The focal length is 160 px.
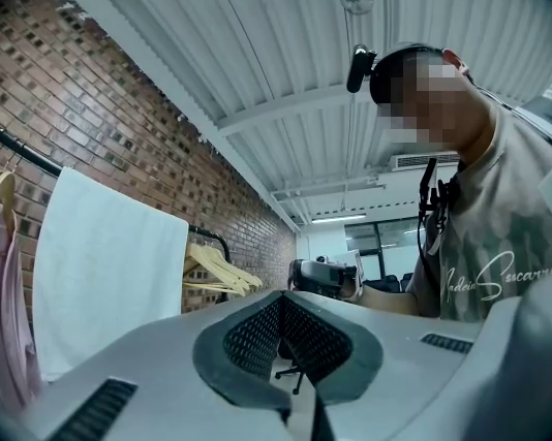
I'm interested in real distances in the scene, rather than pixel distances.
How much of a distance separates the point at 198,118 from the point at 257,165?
1270mm

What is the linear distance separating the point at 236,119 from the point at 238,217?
104.0 cm

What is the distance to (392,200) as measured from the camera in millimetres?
3626

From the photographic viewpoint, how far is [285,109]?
125.6cm

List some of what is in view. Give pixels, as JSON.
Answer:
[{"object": "cloth", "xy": [105, 284]}]

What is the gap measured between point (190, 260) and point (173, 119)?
100.2 centimetres

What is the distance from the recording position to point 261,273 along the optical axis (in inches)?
79.21

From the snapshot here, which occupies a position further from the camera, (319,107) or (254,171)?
(254,171)

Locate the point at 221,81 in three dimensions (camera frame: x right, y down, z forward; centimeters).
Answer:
(-50.9, -127.8, 109.8)

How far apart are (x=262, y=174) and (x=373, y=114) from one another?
1.836 m

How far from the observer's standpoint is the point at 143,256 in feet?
1.127

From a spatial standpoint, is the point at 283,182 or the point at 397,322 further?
the point at 283,182

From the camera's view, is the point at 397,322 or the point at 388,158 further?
the point at 388,158

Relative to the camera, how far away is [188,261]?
22.71 inches

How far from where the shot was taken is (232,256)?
1452 millimetres

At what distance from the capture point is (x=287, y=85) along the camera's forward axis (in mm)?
1177

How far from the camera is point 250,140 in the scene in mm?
1856

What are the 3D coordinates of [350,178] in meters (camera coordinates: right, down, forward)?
(1.200, -0.678, 2.297)
